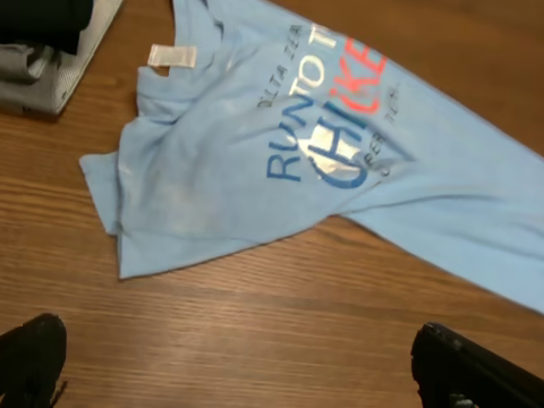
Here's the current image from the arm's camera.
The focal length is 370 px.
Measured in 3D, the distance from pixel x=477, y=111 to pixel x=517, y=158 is 76 millimeters.
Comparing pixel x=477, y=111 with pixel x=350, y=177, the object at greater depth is pixel x=477, y=111.
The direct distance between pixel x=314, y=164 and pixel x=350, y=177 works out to 39 millimeters.
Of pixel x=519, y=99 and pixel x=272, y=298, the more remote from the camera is pixel x=519, y=99.
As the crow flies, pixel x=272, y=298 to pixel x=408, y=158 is 231 millimeters.
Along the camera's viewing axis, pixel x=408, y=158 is 429 millimeters out.
